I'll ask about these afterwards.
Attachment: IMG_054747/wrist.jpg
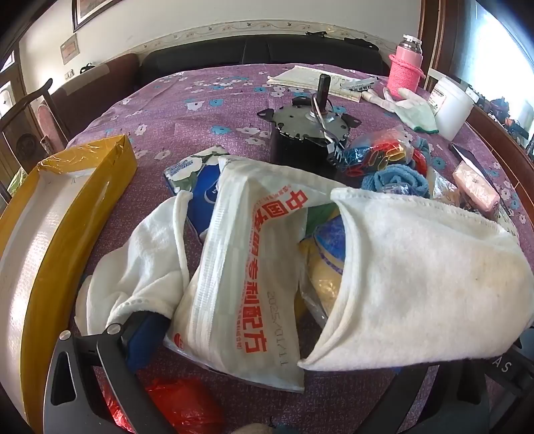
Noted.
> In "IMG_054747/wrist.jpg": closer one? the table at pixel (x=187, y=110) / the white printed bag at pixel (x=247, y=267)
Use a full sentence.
Depth-wise, of the table at pixel (x=187, y=110) and the white printed bag at pixel (x=247, y=267), the nearer is the white printed bag.
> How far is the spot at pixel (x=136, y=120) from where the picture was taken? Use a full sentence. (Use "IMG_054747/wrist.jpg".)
The estimated depth of the spot at pixel (x=136, y=120) from the camera is 254 mm.
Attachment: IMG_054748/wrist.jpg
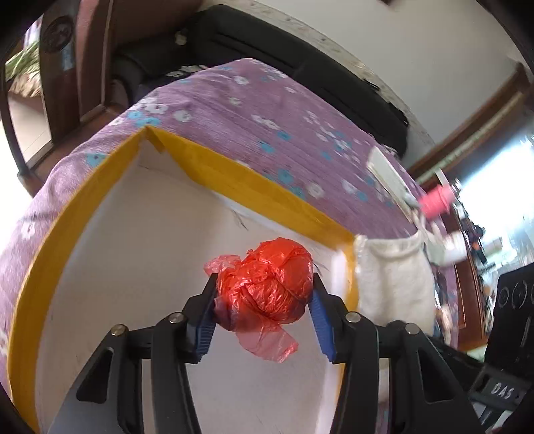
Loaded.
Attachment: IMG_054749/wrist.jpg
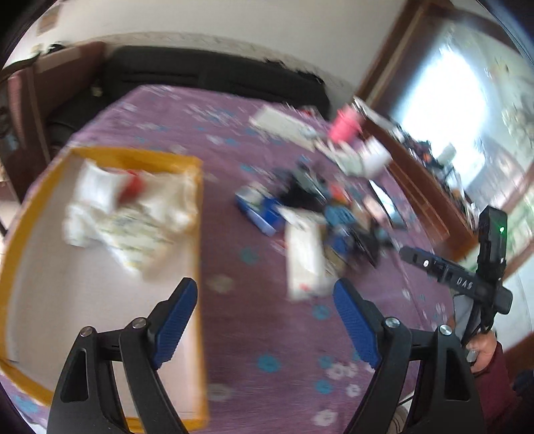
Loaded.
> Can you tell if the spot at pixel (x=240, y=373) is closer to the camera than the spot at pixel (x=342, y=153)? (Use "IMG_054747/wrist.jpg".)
yes
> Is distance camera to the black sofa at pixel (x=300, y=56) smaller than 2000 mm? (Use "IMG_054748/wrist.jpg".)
yes
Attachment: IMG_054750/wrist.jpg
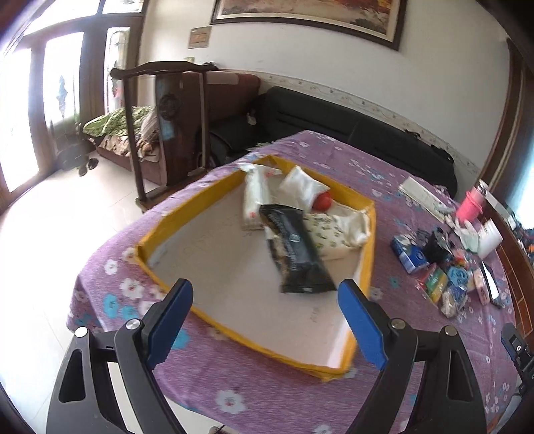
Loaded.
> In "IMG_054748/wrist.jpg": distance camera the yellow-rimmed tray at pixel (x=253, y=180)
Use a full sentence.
The yellow-rimmed tray at pixel (x=253, y=180) is at a depth of 166 mm.
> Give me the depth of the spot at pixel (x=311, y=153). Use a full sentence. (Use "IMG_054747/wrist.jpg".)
The spot at pixel (x=311, y=153) sits 127 mm from the camera.
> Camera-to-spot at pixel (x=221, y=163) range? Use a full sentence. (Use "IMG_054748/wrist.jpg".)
The z-distance from the camera to the spot at pixel (x=221, y=163) is 155 mm.
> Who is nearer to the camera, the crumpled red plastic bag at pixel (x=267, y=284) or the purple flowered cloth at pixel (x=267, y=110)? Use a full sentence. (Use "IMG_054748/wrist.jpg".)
Of the crumpled red plastic bag at pixel (x=267, y=284) and the purple flowered cloth at pixel (x=267, y=110), the camera is closer to the crumpled red plastic bag.
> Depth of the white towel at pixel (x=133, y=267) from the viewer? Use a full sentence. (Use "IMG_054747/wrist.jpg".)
The image puts the white towel at pixel (x=133, y=267) at a depth of 94 mm.
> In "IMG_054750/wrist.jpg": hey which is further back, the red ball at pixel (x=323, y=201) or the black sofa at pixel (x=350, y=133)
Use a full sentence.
Of the red ball at pixel (x=323, y=201) and the black sofa at pixel (x=350, y=133), the one with the larger depth is the black sofa.
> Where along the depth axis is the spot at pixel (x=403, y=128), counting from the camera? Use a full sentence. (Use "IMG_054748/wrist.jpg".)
The spot at pixel (x=403, y=128) appears at a camera distance of 1223 mm.
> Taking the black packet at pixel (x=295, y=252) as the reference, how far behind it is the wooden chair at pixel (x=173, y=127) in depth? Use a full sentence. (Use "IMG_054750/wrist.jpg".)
Relative to the camera, the wooden chair at pixel (x=173, y=127) is deeper than the black packet at pixel (x=295, y=252) by 464 mm.
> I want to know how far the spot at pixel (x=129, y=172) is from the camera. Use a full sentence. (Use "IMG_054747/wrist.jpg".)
Measured from the camera, the spot at pixel (x=129, y=172) is 165 mm away.
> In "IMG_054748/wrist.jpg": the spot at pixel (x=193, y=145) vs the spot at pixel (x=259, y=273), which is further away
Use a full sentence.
Comparing the spot at pixel (x=193, y=145) with the spot at pixel (x=259, y=273), the object at greater depth is the spot at pixel (x=193, y=145).
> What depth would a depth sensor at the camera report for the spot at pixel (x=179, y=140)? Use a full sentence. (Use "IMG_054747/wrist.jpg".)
The distance from the camera to the spot at pixel (x=179, y=140) is 210 mm.
